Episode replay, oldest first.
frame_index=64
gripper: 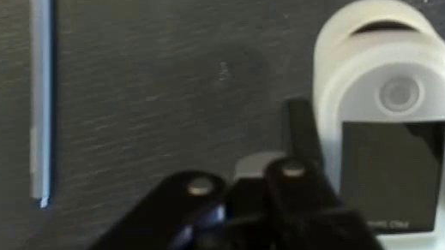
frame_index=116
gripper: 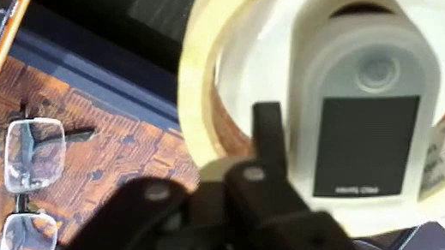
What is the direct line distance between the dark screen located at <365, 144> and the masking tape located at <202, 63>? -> Looks like 4.9 cm.
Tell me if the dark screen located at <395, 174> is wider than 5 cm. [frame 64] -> no
